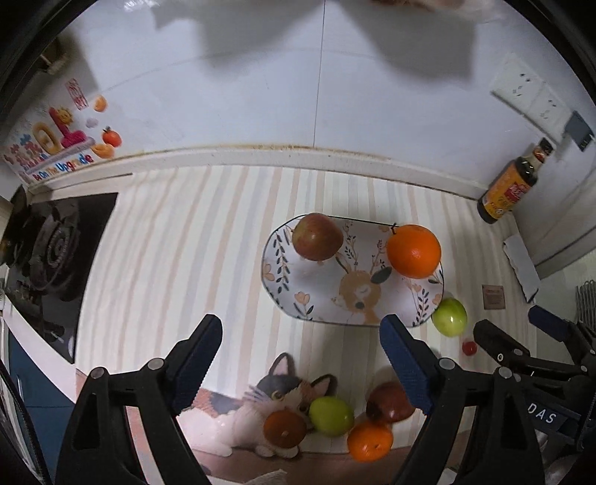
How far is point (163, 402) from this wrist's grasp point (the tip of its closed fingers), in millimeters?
91

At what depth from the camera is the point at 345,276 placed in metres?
0.33

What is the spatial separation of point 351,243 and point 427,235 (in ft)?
0.39

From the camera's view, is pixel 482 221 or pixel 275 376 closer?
pixel 275 376

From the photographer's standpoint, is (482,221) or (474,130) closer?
(474,130)

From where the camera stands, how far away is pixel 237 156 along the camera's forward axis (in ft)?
1.30

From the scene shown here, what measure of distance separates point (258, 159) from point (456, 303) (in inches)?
16.33

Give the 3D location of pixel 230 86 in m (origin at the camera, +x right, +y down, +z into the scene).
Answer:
(-0.103, -0.250, 0.264)

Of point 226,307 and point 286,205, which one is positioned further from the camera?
point 286,205

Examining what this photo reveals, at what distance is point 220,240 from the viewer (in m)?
0.35

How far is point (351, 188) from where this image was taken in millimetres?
399

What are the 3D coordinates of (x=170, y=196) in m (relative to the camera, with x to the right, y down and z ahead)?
(-0.254, -0.112, 0.389)

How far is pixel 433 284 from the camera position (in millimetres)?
309

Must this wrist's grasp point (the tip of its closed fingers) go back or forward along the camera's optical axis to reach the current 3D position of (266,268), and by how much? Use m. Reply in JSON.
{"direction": "forward", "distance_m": 0.180}

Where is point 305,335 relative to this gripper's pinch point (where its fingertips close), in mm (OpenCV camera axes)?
(9, 79, 170)

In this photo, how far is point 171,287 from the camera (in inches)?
12.65

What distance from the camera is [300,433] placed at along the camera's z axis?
21.0cm

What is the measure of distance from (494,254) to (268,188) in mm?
486

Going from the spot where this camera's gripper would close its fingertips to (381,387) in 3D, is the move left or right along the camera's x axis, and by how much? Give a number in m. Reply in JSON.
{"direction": "right", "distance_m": 0.102}

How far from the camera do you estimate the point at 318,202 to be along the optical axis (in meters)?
0.39

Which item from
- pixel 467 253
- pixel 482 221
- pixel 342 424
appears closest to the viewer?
pixel 342 424

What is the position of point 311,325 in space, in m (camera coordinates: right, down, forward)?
(0.017, 0.099, 0.306)

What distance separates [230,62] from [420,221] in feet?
1.34

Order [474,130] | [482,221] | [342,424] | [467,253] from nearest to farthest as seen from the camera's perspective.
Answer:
1. [342,424]
2. [474,130]
3. [467,253]
4. [482,221]

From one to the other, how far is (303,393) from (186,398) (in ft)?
0.81

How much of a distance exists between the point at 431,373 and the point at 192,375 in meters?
0.09

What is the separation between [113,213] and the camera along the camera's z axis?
14.76 inches
